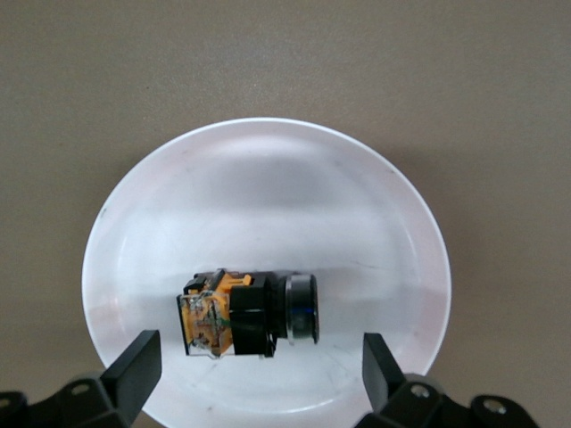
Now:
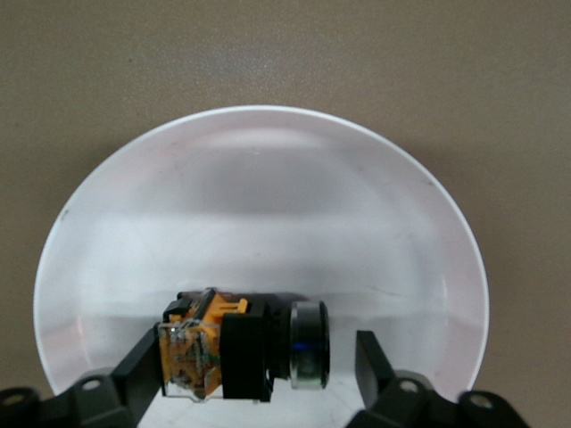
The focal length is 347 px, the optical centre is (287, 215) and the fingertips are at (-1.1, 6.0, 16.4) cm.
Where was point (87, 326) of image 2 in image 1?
[123, 305]
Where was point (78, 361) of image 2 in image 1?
[117, 333]
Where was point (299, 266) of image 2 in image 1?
[293, 246]
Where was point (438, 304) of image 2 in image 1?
[411, 274]
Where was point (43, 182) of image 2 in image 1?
[83, 189]
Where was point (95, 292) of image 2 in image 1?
[128, 276]
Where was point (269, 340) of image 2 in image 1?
[269, 306]
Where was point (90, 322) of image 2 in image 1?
[125, 301]
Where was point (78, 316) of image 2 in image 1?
[115, 297]
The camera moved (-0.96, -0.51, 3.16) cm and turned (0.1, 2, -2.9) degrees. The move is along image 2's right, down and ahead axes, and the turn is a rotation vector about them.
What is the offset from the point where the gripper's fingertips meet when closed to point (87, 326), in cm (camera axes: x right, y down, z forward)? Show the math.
In image 1: (123, 305)
Lens distortion: small
Corrected for the turn = (123, 305) rotated by (-0.1, -2, 2.9) degrees = (103, 298)
Parallax in y = 298 - 326 = -28 px
Pixels from centre = 298 - 215 = 83 px
Depth = (focal length * move down - pixels from centre * move ahead) / parallax = (347 * (-0.51) - 83 * 3.16) / (-28) = (-176.97 - 262.28) / (-28) = -439.25 / (-28) = 15.7 cm
Right of the camera ≈ -9.2 cm
Down from the camera ≈ 5.1 cm
From the fingertips = (right, down, depth) - fingertips = (-9.2, 5.1, 15.7) - (-1.1, 6.0, 16.4) = (-8.1, -0.9, -0.7) cm
Between the fingers? no
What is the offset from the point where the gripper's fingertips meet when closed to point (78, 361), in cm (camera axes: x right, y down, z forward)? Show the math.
In image 1: (117, 333)
Lens distortion: small
Corrected for the turn = (117, 333) rotated by (-0.1, -2, 2.9) degrees = (96, 327)
Parallax in y = 327 - 361 = -34 px
Pixels from centre = 327 - 215 = 112 px
Depth = (focal length * move down - pixels from centre * move ahead) / parallax = (347 * (-0.51) - 112 * 3.16) / (-34) = (-176.97 - 353.92) / (-34) = -530.89 / (-34) = 15.6 cm
Right of the camera ≈ -9.6 cm
Down from the camera ≈ 6.7 cm
From the fingertips = (right, down, depth) - fingertips = (-9.6, 6.7, 15.6) - (-1.1, 6.0, 16.4) = (-8.5, 0.7, -0.8) cm
Between the fingers? no
